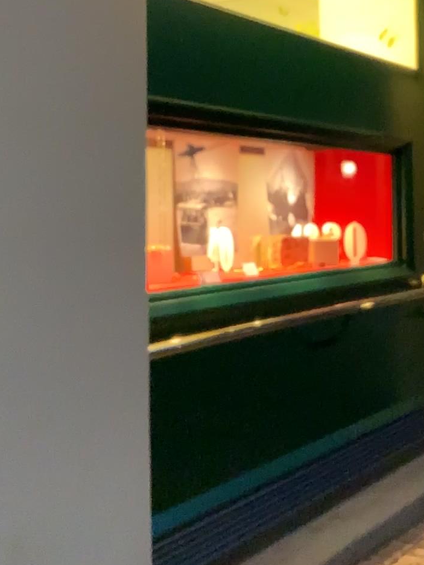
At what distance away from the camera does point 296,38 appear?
4292mm

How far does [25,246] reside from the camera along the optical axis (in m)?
2.51

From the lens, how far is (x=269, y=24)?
161 inches

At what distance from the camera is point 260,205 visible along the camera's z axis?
4.83 metres

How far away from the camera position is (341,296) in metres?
4.79

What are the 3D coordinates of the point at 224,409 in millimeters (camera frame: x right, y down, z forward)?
(50, 495, 3926)

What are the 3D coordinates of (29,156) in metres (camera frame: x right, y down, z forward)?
(-0.47, -0.33, 2.52)

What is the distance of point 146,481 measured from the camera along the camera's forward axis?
10.0 ft

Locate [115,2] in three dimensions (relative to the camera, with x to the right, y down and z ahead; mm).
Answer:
(-283, -812, 2763)

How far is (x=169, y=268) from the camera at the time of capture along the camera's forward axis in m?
4.05

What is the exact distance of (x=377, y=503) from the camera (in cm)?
458

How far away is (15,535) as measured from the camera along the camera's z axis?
8.28 ft
